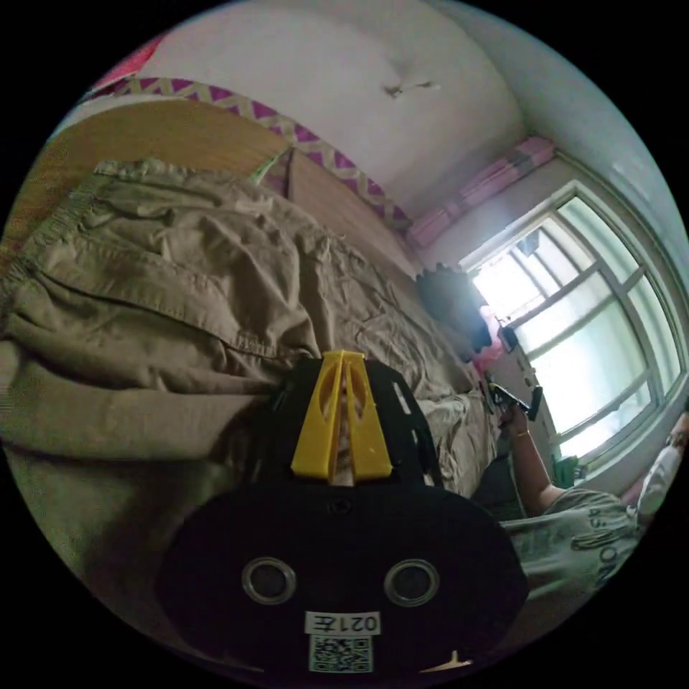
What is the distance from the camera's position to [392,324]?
0.400m

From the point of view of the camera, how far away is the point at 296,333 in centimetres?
18.3

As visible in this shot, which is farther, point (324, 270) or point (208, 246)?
point (324, 270)

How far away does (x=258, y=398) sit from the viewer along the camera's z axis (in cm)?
12.7

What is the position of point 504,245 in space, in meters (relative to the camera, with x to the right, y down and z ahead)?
(1.295, -0.865, 1.238)

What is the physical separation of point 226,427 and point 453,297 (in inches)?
31.48

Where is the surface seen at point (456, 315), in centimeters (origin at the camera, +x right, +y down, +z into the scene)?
(41.2, -13.0, 70.5)

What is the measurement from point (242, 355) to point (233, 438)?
2.48 inches

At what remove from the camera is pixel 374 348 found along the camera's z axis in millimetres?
310

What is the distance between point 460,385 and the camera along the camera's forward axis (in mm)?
547

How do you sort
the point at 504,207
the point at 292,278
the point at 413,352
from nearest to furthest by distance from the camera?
the point at 292,278 < the point at 413,352 < the point at 504,207

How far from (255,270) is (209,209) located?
3.71 inches

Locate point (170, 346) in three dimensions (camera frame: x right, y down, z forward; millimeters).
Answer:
(-110, -2, 95)

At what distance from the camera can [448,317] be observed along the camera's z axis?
71.2 centimetres

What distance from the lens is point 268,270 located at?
0.195 metres

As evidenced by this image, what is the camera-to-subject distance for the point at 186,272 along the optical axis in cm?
12.2

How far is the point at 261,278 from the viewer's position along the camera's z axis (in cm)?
17.2

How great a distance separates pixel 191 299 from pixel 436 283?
0.807 m

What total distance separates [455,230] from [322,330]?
193.1 centimetres

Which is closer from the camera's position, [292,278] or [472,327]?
[292,278]

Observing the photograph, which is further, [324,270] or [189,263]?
[324,270]

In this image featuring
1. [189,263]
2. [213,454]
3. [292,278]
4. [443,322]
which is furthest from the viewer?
[443,322]

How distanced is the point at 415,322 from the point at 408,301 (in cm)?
7.5
